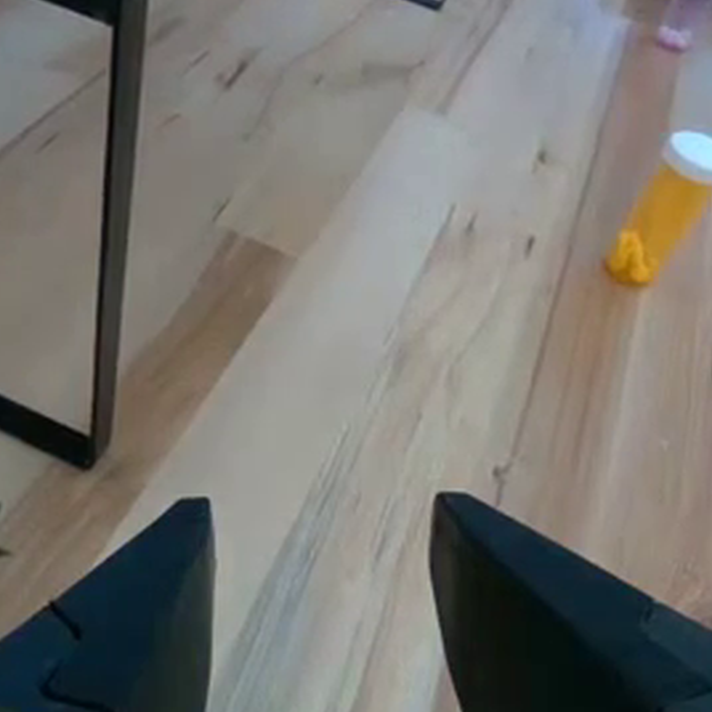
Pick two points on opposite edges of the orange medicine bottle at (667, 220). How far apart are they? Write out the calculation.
True span ≈ 6.4 cm
Opposite edges: (636, 283), (711, 137)
Span in the image = √((711 - 636)² + (283 - 137)²) = 164 px
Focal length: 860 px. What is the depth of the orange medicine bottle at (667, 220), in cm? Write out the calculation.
Distance from the camera = focal length · true span / span in the image = 860 · 6.4 / 164 = 33.6 cm
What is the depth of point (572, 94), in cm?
47.9
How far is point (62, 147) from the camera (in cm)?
36.2
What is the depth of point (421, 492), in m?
0.273
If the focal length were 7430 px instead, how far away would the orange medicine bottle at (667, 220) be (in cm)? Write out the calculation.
Distance from the camera = focal length · true span / span in the image = 7430 · 6.4 / 164 = 290.0 cm
